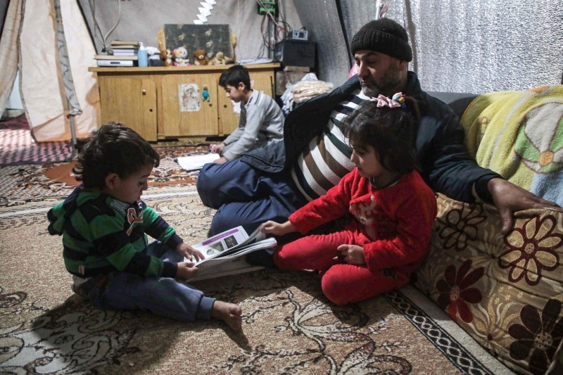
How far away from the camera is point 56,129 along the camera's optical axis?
4.08 metres

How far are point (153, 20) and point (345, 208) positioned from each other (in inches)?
143

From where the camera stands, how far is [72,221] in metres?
1.15

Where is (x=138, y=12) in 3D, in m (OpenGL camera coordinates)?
(-1.39, 1.71, -4.17)

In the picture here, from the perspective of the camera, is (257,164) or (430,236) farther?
(257,164)

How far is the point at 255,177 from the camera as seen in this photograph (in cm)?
171

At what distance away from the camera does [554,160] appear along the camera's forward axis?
110cm

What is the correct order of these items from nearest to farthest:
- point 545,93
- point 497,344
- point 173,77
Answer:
point 497,344, point 545,93, point 173,77

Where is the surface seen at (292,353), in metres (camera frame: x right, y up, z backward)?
(0.03, -0.41, -1.04)

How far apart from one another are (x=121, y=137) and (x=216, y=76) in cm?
294

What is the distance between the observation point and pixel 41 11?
3.77 metres

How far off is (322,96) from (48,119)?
135 inches

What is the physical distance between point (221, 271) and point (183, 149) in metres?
2.54

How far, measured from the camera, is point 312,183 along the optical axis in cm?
153

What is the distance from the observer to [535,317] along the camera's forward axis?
96cm

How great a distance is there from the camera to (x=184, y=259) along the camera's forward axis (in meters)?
1.38

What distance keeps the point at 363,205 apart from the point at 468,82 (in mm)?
965

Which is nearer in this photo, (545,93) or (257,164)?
(545,93)

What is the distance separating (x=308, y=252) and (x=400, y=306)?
0.32 m

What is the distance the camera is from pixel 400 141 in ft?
3.80

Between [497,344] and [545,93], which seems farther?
[545,93]

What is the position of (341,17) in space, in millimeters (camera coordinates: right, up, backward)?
(449, 1272, -3199)

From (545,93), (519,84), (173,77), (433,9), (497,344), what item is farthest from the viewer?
(173,77)
